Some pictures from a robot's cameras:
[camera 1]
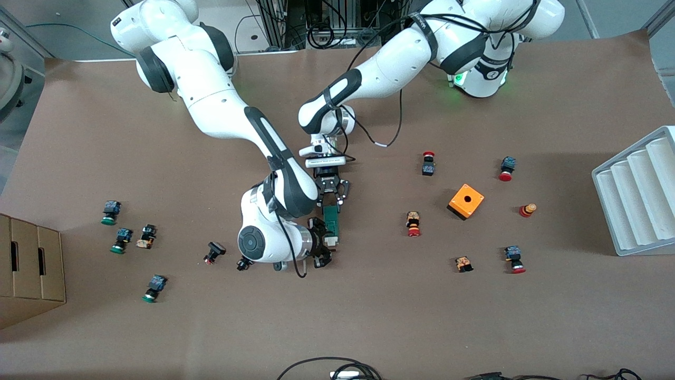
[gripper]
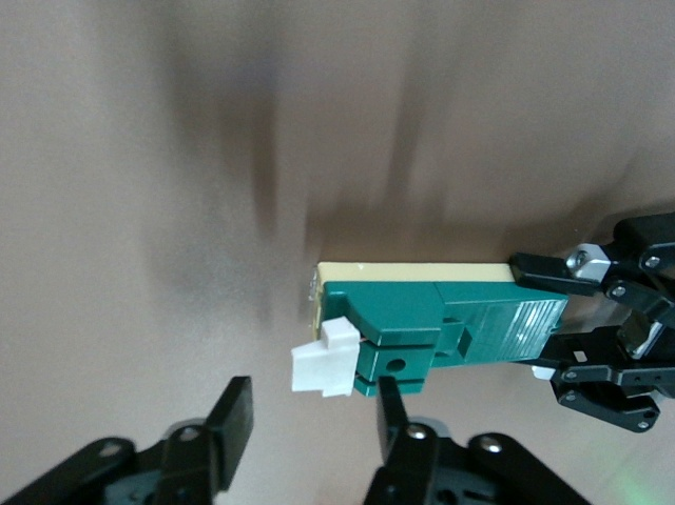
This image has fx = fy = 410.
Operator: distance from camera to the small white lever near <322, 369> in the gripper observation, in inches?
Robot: 6.6 inches
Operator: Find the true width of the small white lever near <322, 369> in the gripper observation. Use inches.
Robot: 1.1 inches
